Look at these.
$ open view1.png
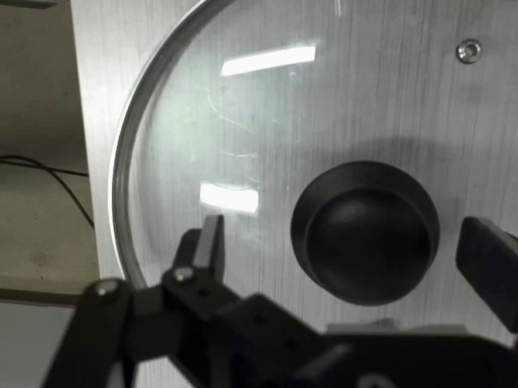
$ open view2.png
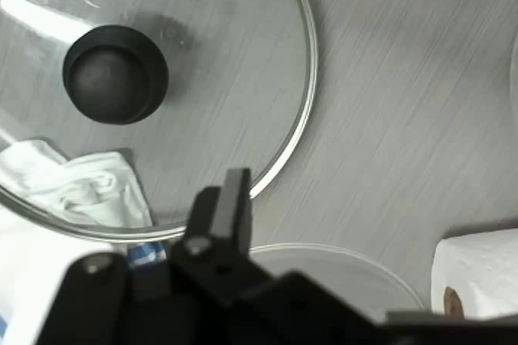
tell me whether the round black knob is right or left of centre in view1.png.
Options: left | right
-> right
